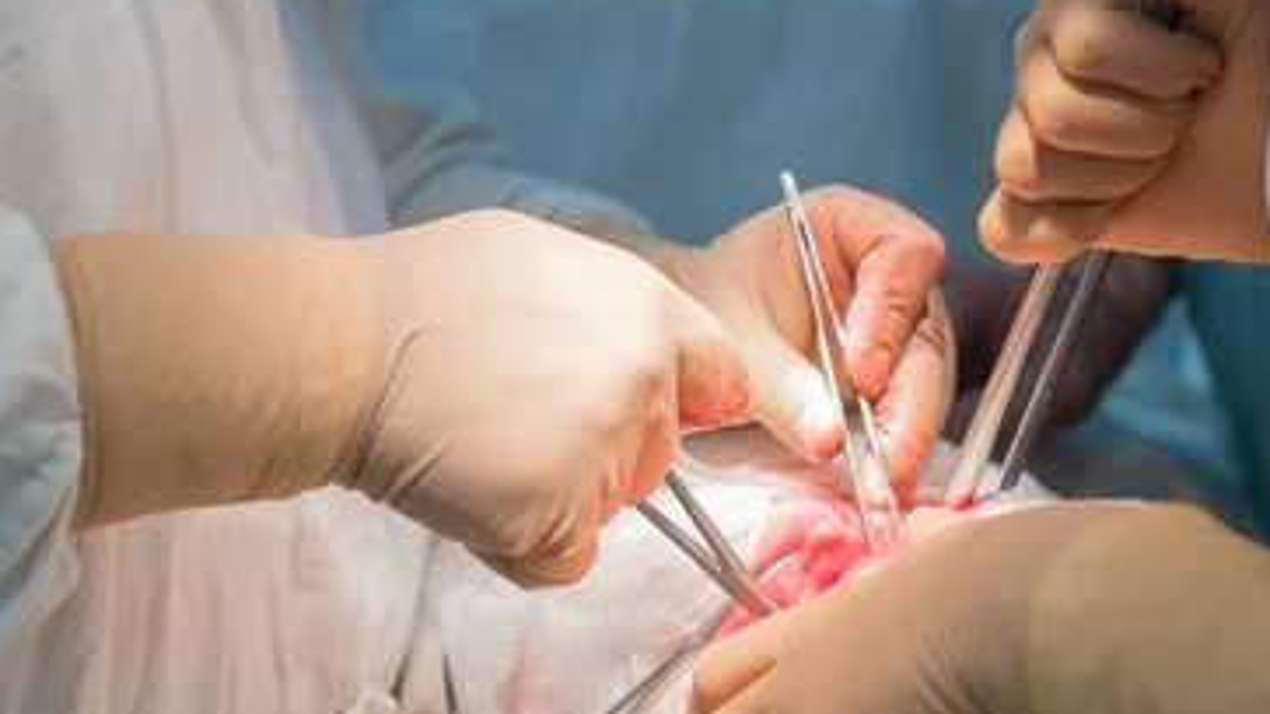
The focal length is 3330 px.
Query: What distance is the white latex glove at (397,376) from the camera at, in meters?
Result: The depth is 0.874 meters.
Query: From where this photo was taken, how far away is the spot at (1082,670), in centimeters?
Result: Its depth is about 80.2 centimeters.
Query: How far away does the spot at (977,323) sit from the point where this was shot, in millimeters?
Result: The depth is 1221 millimeters.
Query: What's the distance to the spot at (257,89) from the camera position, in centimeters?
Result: The spot at (257,89) sits about 98.3 centimeters away.
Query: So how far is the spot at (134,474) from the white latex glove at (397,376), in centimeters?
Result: About 7.8 centimeters.
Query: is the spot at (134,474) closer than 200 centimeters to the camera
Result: Yep
